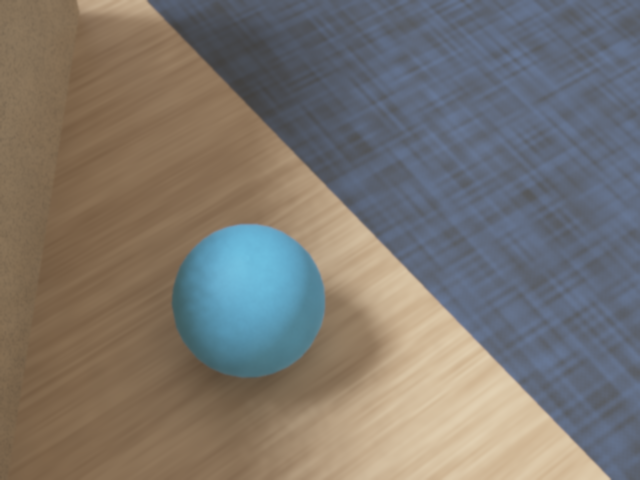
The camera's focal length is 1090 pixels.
Q1. In this picture, how far from the camera is the ball at (248, 300)?
1) 8.0 centimeters 2) 82.0 centimeters 3) 17.4 centimeters 4) 37.7 centimeters
A1. 4

Q2. Which is nearer to us in this shot, the spot at pixel (265, 467) or the spot at pixel (180, 107)?
1) the spot at pixel (265, 467) 2) the spot at pixel (180, 107)
A2. 1

Q3. Depth of the spot at pixel (1, 315) from the viewer?
1) 18.0 centimeters 2) 38.8 centimeters
A3. 2

Q4. distance from camera to the spot at pixel (278, 183)?
1) 22.6 centimeters 2) 32.7 centimeters 3) 47.3 centimeters
A4. 3

